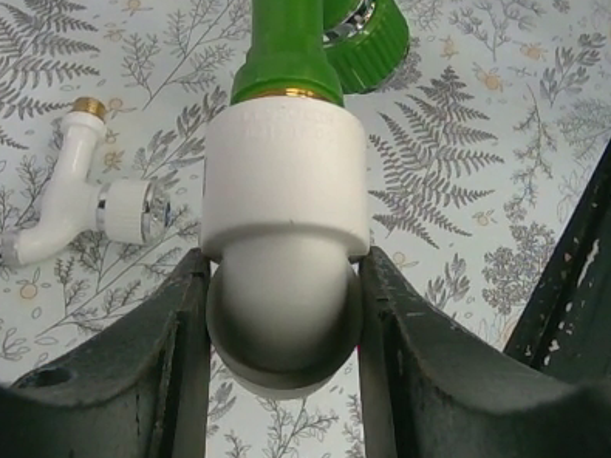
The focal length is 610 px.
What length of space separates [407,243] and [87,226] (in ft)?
0.672

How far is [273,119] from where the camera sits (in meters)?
0.125

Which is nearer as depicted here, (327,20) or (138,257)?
(327,20)

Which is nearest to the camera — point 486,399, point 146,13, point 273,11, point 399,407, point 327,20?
point 486,399

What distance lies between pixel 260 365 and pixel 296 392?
11 mm

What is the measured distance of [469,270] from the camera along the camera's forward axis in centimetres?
41.5

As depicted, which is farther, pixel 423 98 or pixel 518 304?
pixel 423 98

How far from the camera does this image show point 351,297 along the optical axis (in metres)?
0.125

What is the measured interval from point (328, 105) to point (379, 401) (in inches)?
2.39

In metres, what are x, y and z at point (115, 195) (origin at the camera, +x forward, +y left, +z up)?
(0.340, 0.107, 0.019)

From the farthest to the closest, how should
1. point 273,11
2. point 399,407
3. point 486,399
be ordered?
point 273,11 → point 399,407 → point 486,399

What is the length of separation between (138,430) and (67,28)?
1.339ft

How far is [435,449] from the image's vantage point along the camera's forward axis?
6.8 centimetres

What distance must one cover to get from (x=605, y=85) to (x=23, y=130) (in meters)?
0.460

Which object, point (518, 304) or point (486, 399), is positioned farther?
point (518, 304)

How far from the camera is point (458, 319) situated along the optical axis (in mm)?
400

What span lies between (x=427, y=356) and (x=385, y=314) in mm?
21

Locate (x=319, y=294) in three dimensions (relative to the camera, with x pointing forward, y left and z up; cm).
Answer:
(11.9, -0.3, -1.3)

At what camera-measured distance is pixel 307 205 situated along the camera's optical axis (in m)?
0.119

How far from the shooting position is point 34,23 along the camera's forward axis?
40.8 centimetres

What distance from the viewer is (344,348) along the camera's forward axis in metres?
0.124

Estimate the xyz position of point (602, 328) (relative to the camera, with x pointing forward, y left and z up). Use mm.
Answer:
(418, -202, -67)

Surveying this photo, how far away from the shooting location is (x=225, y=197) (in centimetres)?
12.4
